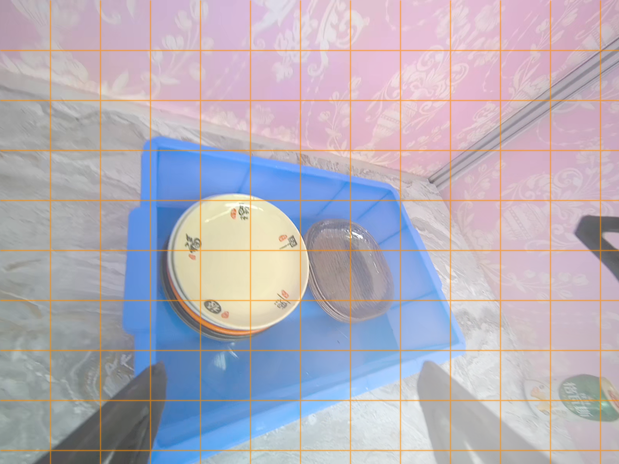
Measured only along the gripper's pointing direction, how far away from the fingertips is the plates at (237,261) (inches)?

7.7 in

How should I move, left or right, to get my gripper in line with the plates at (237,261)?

Left

